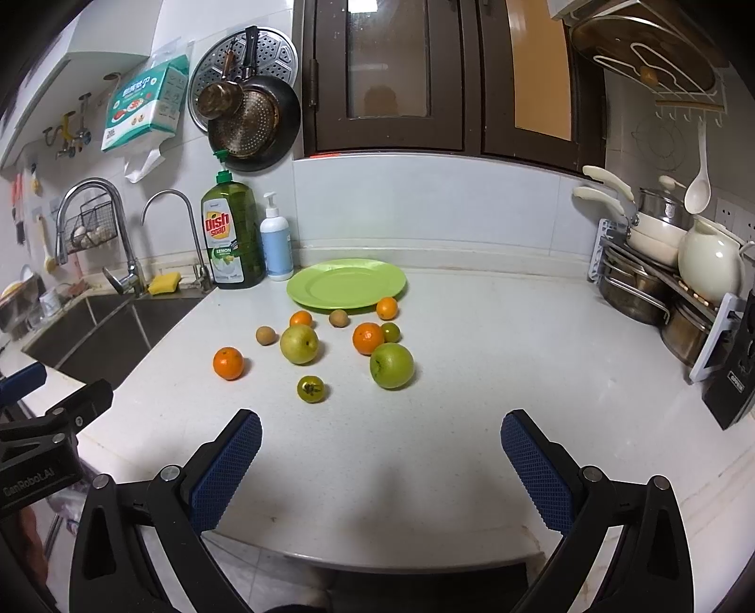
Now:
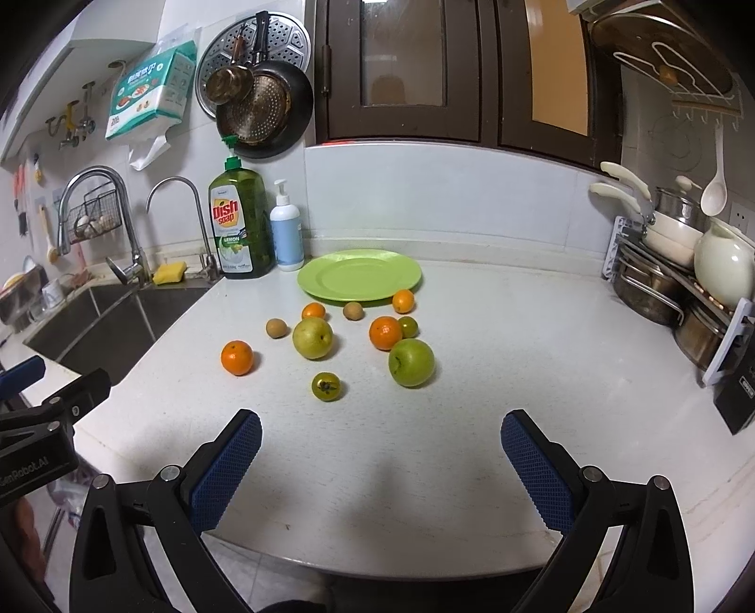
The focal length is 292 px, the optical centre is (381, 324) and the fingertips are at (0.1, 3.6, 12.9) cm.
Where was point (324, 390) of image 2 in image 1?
[309, 392]
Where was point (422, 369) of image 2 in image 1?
[402, 372]
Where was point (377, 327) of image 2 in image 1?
[360, 332]
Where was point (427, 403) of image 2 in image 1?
[408, 404]
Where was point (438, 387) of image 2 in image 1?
[418, 389]
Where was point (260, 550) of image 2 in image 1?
[262, 545]
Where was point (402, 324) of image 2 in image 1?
[385, 330]
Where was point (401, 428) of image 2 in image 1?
[383, 428]
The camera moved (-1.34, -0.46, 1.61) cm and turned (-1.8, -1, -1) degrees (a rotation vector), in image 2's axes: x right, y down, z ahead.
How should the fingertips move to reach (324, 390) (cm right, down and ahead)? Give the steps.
In image 1: (309, 392)
Lens distortion: small
Corrected for the turn = (309, 392) rotated by (1.8, 1, 1) degrees = (314, 381)
Disparity in x = 314 - 324 = -10 px
Pixels from centre = 314 - 381 = -67 px
Depth = (focal length * move right - pixels from centre * move ahead) / disparity = (292 * (-1.34) - (-67) * 1.61) / (-10) = (-391.28 - (-107.87)) / (-10) = -283.41 / (-10) = 28.3 cm
Right of the camera: about -5.7 cm
Down from the camera: about 6.6 cm
Offset = (right, down, depth) - fingertips = (-5.7, 6.6, 28.3) - (0.1, 3.6, 12.9) = (-5.8, 3.0, 15.4) cm
Between the fingers? no
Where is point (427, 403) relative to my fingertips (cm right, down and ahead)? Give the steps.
In image 1: (408, 404)
Lens distortion: too large to triangulate
Depth by eye: about 28.9 cm
Right of the camera: about 4.7 cm
Down from the camera: about 8.1 cm
Offset = (right, down, depth) - fingertips = (4.7, 8.1, 28.9) - (0.1, 3.6, 12.9) = (4.6, 4.5, 16.0) cm
Between the fingers? no
